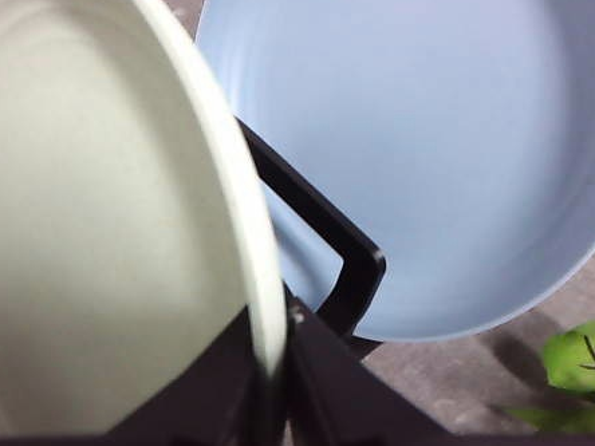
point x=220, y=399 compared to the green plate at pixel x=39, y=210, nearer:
point x=220, y=399
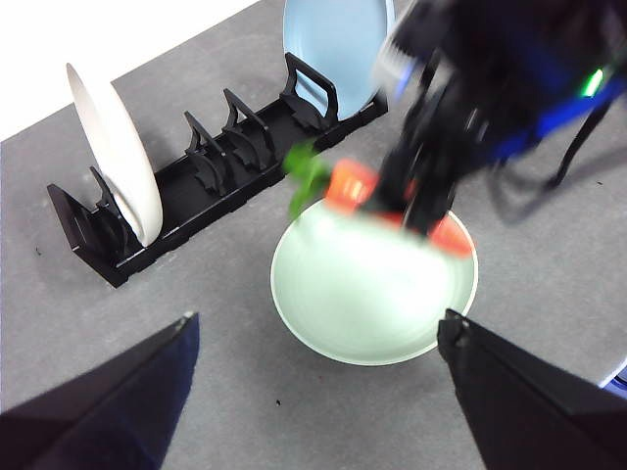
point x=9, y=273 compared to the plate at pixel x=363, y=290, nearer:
the plate at pixel x=363, y=290
